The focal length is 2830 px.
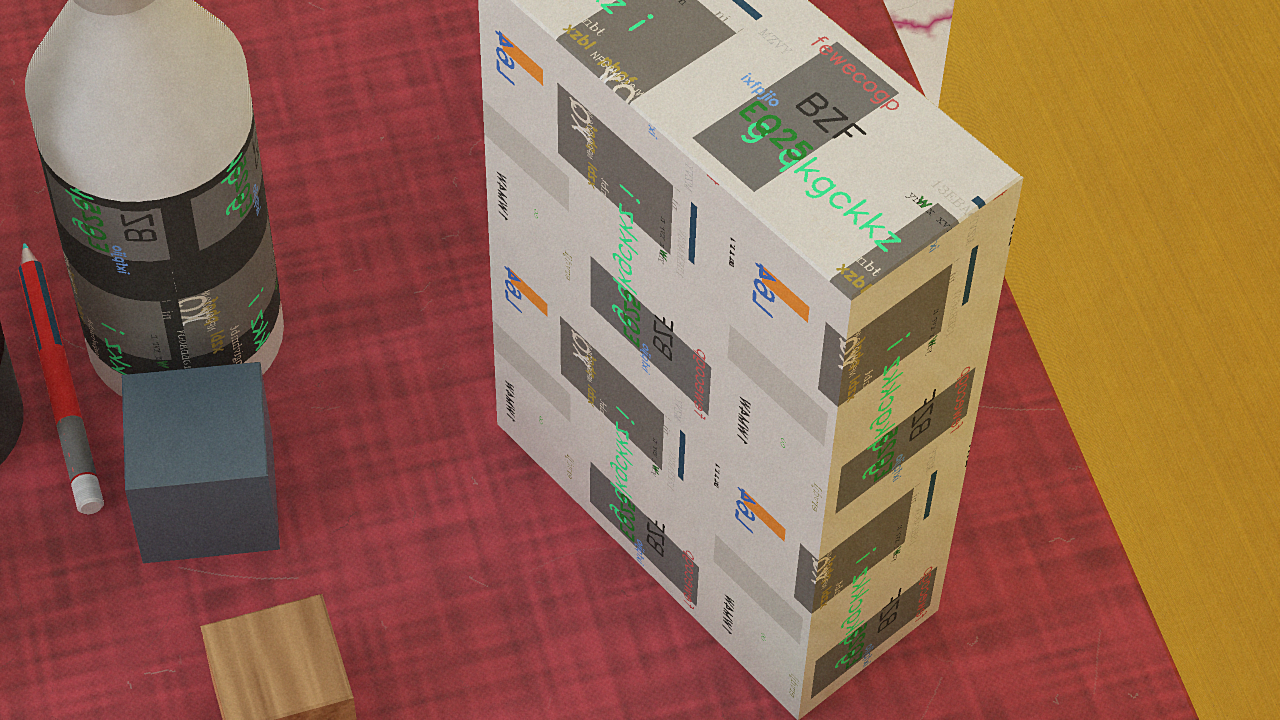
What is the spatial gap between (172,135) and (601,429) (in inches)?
6.29

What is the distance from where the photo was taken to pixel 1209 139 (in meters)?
1.347

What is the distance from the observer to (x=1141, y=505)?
155.2 cm

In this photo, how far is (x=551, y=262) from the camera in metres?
0.841

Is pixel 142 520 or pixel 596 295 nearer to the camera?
pixel 596 295

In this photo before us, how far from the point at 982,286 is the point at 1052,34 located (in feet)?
2.622

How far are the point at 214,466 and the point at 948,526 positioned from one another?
229mm

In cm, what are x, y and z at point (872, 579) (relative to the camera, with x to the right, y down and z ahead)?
(7.0, 6.6, 85.0)

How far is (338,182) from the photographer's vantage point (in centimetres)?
101.1

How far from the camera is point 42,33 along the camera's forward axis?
105.1cm

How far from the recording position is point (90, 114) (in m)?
0.841

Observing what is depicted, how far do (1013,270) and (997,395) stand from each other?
738 millimetres

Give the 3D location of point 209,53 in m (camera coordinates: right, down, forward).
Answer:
(-0.130, -0.092, 0.851)

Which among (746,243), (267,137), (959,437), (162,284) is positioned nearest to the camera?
(746,243)

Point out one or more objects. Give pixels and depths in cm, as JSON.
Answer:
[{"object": "cube", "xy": [199, 462], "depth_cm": 88.7}]

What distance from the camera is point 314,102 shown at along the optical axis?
103.3cm

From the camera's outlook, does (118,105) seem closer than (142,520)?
Yes

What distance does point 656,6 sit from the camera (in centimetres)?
76.5
